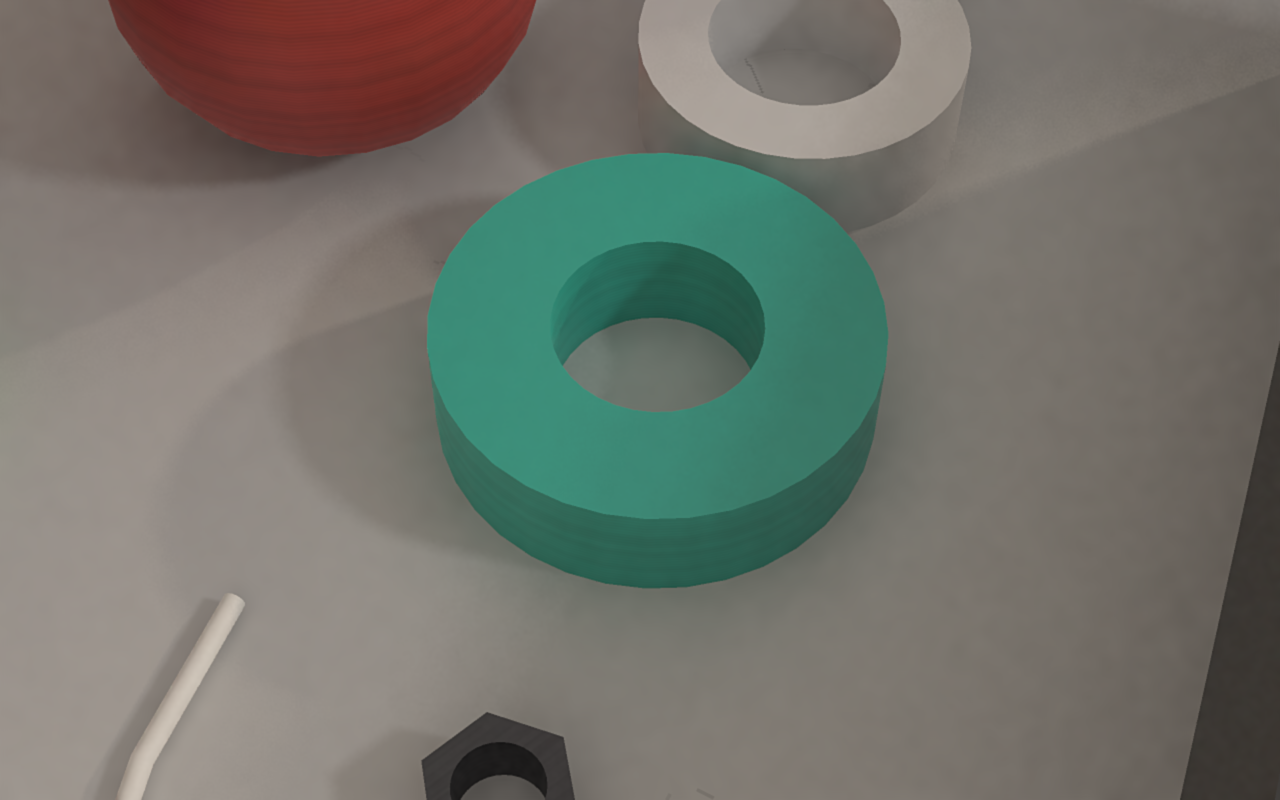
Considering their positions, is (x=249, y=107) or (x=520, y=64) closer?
(x=249, y=107)

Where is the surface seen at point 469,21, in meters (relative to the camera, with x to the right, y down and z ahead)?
(-0.026, -0.058, 0.317)

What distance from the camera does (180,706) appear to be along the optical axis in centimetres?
28.9

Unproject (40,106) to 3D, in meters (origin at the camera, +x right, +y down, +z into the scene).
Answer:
(-0.104, -0.051, 0.359)

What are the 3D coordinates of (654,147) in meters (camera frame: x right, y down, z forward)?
(0.002, -0.042, 0.348)

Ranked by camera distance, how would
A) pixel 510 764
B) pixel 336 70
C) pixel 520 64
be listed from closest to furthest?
pixel 510 764 < pixel 336 70 < pixel 520 64

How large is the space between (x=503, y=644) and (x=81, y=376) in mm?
83

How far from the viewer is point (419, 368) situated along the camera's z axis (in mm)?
327

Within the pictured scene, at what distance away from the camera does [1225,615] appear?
0.965 ft

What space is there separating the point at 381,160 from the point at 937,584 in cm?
12.1

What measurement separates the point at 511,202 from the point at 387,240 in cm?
3.0

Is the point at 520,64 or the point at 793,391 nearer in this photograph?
the point at 793,391

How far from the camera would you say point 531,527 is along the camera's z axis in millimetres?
300

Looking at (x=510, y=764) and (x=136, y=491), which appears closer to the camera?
(x=510, y=764)

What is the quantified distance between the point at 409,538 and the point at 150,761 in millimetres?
50

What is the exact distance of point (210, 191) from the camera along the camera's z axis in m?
0.348

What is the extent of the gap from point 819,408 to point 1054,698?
5.3 centimetres

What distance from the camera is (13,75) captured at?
36.3 centimetres

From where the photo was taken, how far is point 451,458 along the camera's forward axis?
12.21 inches

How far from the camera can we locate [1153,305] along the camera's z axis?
335mm

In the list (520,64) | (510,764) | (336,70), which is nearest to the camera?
(510,764)

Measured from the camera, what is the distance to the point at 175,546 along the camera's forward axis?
307mm
